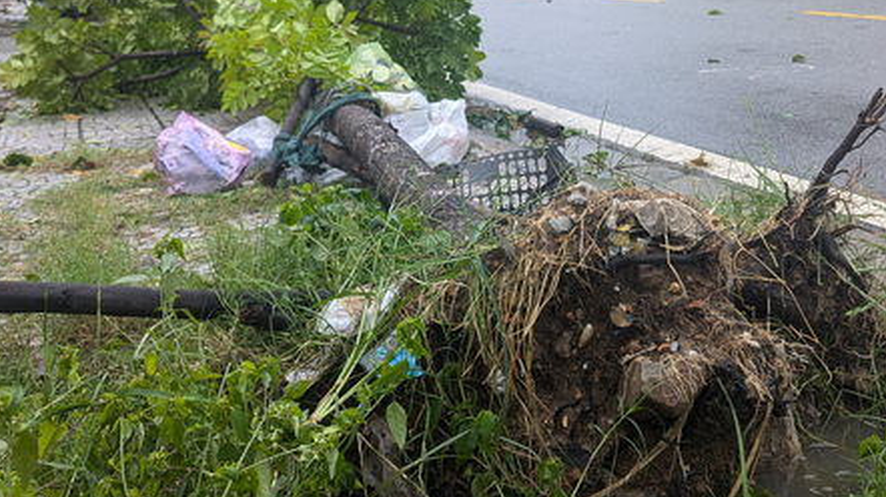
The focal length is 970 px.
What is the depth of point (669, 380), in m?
1.864
